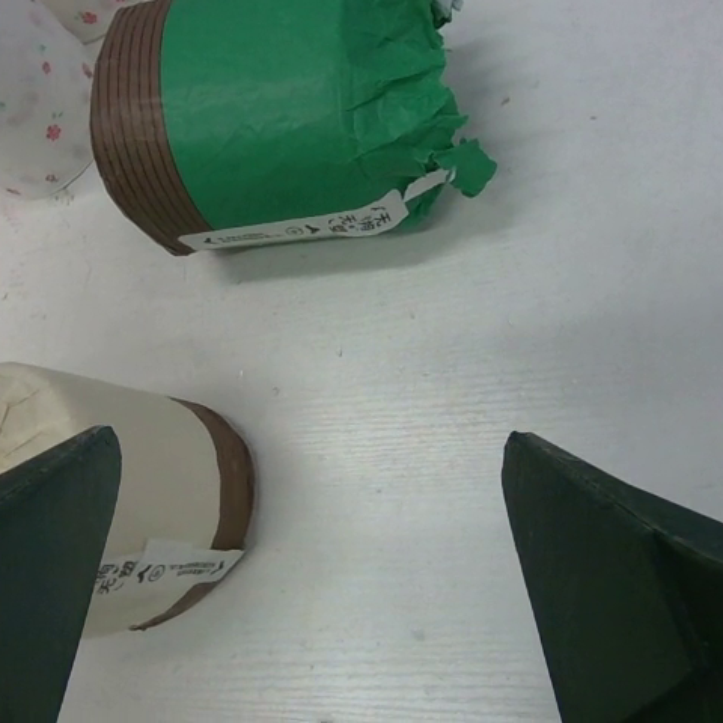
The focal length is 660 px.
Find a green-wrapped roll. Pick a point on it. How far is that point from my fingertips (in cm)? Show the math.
Where the fingertips would meet: pixel (308, 441), depth ≈ 14.9 cm
Green-wrapped roll: pixel (276, 116), depth ≈ 24.8 cm
Forward = object depth - fingertip depth = 24.8 - 14.9 = 9.9 cm
Right of the fingertips ≈ -1.4 cm
Down from the fingertips ≈ -11.1 cm
Total distance = sqrt(forward^2 + right^2 + down^2) = sqrt(9.9^2 + (-1.4)^2 + (-11.1)^2) = 14.9 cm
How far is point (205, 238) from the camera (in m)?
0.301
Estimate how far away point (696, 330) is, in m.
0.265
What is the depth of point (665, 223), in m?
0.278
